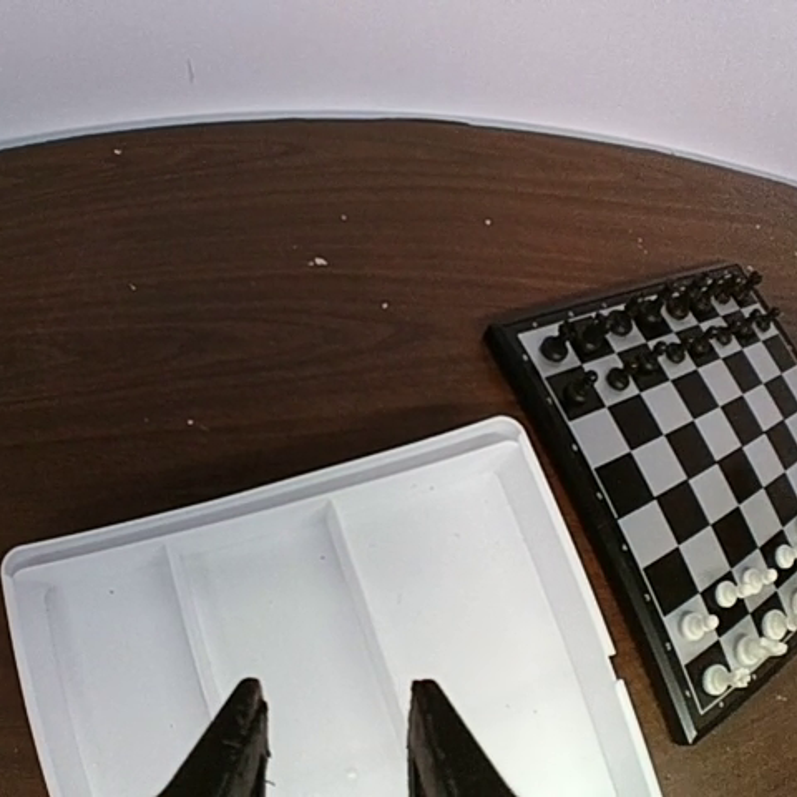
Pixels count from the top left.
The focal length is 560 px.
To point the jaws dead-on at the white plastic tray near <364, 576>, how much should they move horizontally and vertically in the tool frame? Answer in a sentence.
The sideways and vertical offset from the gripper's axis to the white plastic tray near <364, 576> is 1.3 cm to the right and 10.2 cm down.

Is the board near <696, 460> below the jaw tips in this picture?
No.

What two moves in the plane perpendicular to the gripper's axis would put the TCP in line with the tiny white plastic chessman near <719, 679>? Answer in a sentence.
Aligning the claw with the tiny white plastic chessman near <719, 679> in the gripper's frame takes 21.5 cm to the right and 14.8 cm down.

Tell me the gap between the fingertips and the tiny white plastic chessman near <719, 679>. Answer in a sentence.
The tiny white plastic chessman near <719, 679> sits 27.8 cm from the gripper's fingertips.

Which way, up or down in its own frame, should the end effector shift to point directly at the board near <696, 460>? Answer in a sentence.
To aim directly at the board near <696, 460>, the end effector must shift, in its own frame, down.

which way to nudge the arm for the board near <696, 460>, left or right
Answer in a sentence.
With the gripper as reference, the board sits to the right.

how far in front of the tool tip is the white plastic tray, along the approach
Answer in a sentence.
Ignoring sideways offset, the white plastic tray is ahead of the fingertips along the gripper's axis by 15.5 cm.

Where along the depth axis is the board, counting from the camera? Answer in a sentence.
The z-distance from the camera to the board is 30.6 cm.

